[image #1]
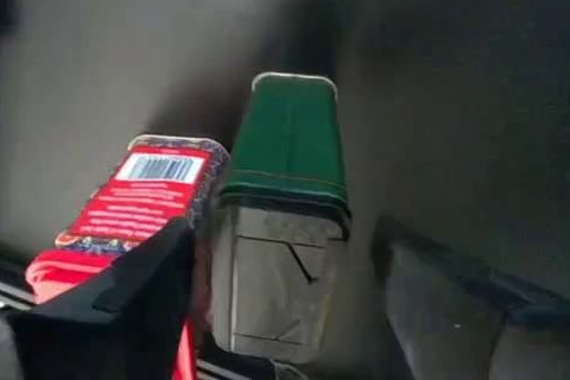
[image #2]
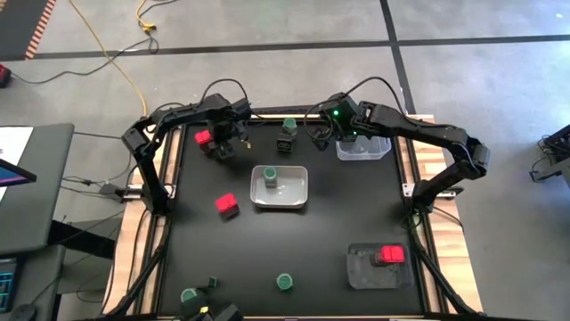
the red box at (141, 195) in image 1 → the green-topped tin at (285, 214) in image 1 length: 7.3 cm.
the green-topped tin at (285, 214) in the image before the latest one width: 3.1 cm.
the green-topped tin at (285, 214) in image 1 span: 10.1 cm.
